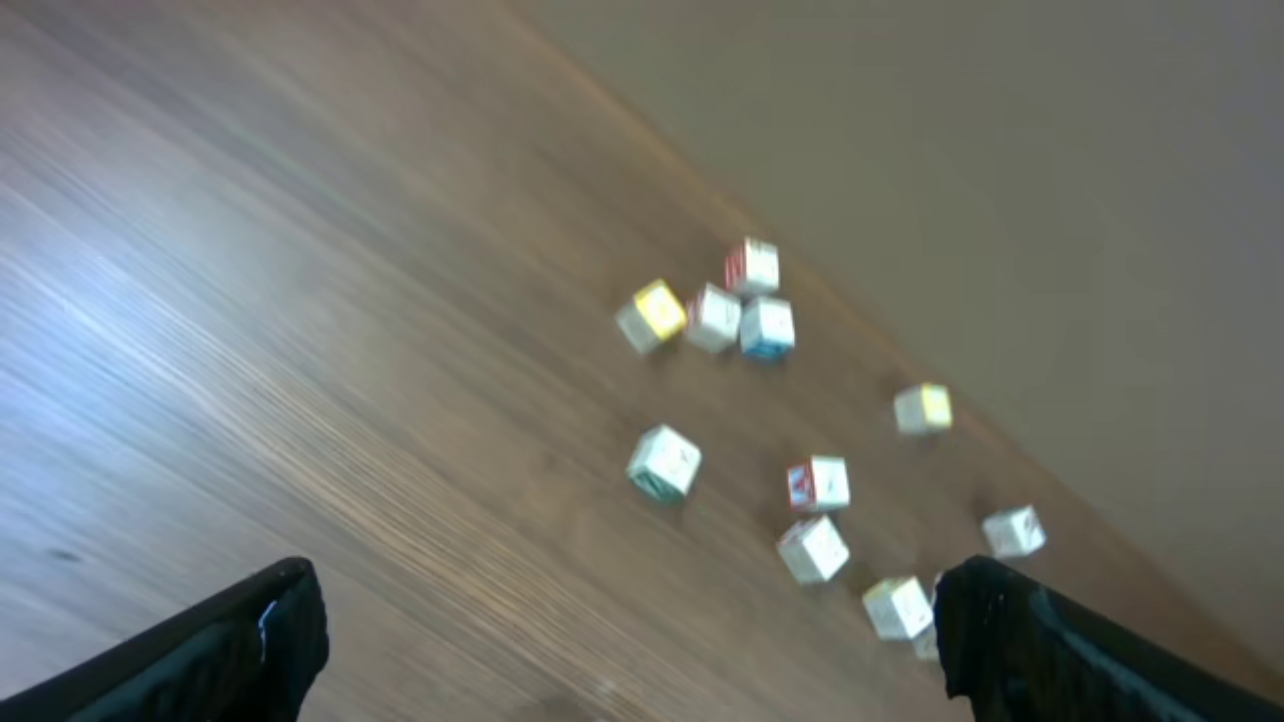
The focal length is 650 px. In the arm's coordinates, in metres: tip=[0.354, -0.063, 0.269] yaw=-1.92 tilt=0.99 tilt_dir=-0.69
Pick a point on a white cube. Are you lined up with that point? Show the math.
White cube: pixel (813, 550)
Spot straight below the gripper: (383, 647)
Gap right in the image ≈ 0.252 m
Gap up in the image ≈ 0.064 m
Image right, in the arm's axes = (cos(yaw), sin(yaw)) = (cos(-1.92), sin(-1.92)) = (-0.342, -0.940)
Image up, in the arm's axes = (-sin(yaw), cos(yaw)) = (0.940, -0.342)
Move = gap right * image right + gap up * image up = 0.252 * (-0.342, -0.940) + 0.064 * (0.940, -0.342) = (-0.026, -0.259) m
Target = tip + move = (0.354, -0.063) + (-0.026, -0.259) = (0.328, -0.322) m
Distance to move = sqrt((-0.026)^2 + (-0.259)^2) = 0.260 m
Lined up (within 0.02 m)? 0.260 >= 0.02, so no
